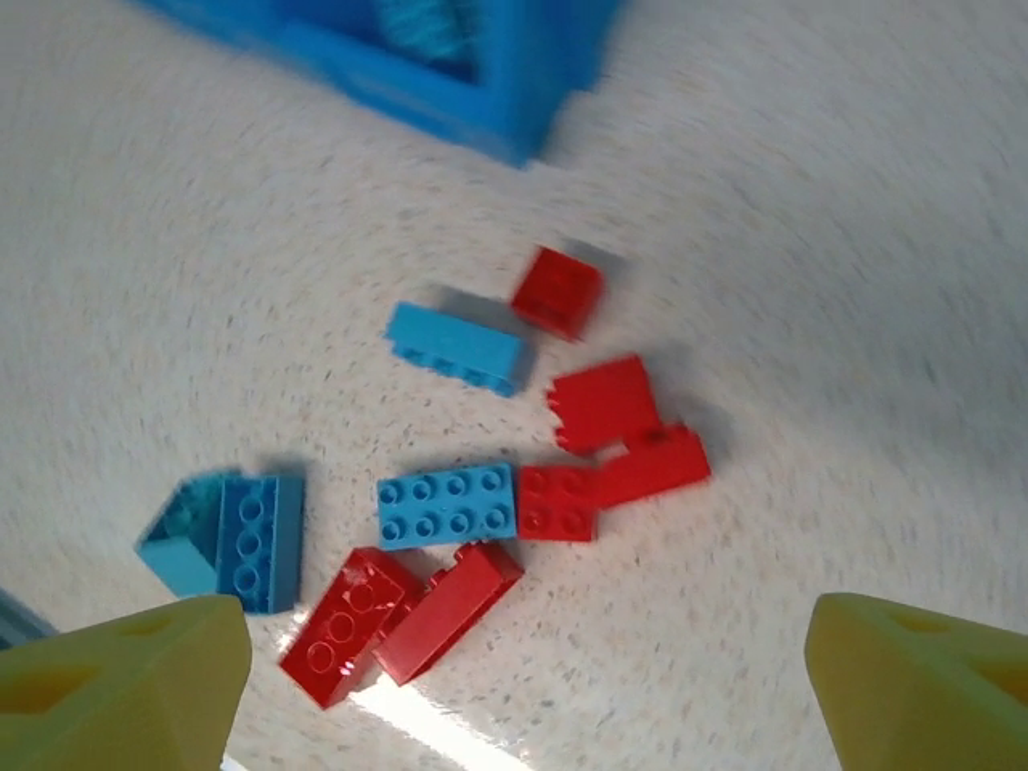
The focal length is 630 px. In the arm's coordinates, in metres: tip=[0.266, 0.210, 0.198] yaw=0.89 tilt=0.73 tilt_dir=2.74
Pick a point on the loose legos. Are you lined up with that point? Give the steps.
Loose legos: at (447, 505)
Going straight down, the gripper lands at: (630, 570)
Error right in the image: about -0.077 m
Error up in the image: about 0.029 m
Image right, in the arm's axes = (cos(yaw), sin(yaw)) = (cos(0.89), sin(0.89)) = (0.629, 0.777)
Image up, in the arm's axes = (-sin(yaw), cos(yaw)) = (-0.777, 0.629)
Move = error right * image right + error up * image up = -0.077 * (0.629, 0.777) + 0.029 * (-0.777, 0.629) = (-0.071, -0.042) m
Goal = tip + move = (0.266, 0.210) + (-0.071, -0.042) = (0.195, 0.168) m
Distance to move = sqrt((-0.071)^2 + (-0.042)^2) = 0.082 m
Lined up (within 0.02 m)? 0.082 >= 0.02, so no
